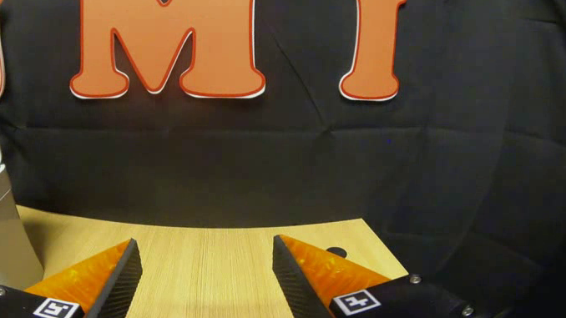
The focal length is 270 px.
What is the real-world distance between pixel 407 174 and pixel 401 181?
0.031 metres

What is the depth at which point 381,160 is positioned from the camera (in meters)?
0.706

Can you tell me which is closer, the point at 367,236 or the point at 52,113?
the point at 52,113

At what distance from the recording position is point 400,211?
863 millimetres

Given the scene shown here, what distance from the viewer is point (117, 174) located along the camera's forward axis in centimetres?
54.0

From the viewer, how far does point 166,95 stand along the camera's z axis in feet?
1.557

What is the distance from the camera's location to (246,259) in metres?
0.630

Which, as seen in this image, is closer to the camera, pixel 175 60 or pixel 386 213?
pixel 175 60

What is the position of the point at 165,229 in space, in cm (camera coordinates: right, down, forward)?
(-31.7, 24.0, 68.2)

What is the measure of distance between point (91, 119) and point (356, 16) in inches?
24.97

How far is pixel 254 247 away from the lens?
0.681 meters

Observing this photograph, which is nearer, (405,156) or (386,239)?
(405,156)

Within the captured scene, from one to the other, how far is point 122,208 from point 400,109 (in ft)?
2.568

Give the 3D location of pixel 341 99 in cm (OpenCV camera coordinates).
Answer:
(13.9, -14.4, 57.9)

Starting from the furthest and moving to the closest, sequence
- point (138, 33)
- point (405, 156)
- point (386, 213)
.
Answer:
point (386, 213) → point (405, 156) → point (138, 33)

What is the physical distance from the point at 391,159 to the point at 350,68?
320 millimetres

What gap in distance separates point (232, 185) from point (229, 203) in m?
0.065

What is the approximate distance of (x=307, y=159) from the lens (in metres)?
0.645

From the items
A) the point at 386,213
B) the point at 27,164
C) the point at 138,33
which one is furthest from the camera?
the point at 386,213

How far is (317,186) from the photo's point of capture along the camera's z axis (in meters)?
0.702

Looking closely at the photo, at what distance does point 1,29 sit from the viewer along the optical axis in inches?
9.72

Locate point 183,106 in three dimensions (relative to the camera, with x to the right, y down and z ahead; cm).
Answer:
(-19.9, -12.0, 49.7)

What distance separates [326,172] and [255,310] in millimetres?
407
